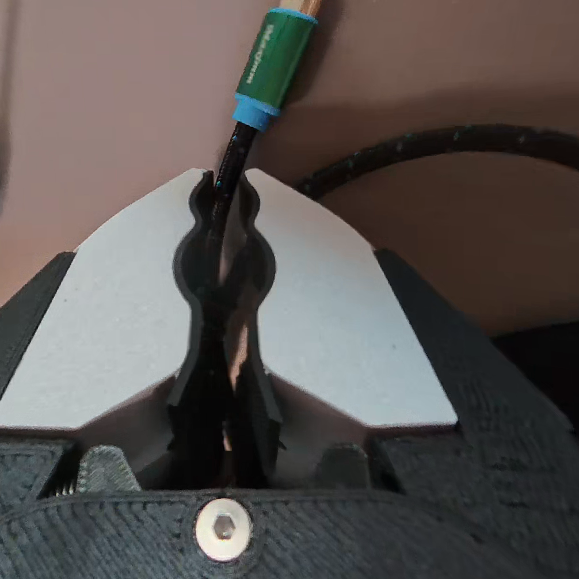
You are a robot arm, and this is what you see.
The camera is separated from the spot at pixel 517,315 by 138 mm.
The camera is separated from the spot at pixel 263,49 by 117 mm.
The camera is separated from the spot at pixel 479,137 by 122 mm.
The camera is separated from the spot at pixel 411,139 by 126 mm.
